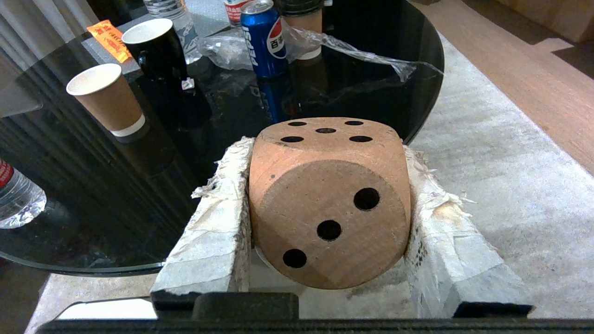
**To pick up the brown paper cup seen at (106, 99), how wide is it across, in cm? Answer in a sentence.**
The real width of the brown paper cup seen at (106, 99) is roughly 7.4 cm.

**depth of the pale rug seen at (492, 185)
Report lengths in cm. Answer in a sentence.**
Measured from the camera, the pale rug seen at (492, 185) is 82.6 cm away.

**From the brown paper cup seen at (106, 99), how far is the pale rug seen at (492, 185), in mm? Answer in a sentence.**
The direct distance between the brown paper cup seen at (106, 99) and the pale rug seen at (492, 185) works out to 927 mm.

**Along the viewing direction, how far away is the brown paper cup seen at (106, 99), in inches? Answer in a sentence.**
The camera sees the brown paper cup seen at (106, 99) at a depth of 17.3 in.

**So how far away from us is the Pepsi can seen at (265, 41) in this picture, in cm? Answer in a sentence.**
In camera coordinates, the Pepsi can seen at (265, 41) has a depth of 49.5 cm.

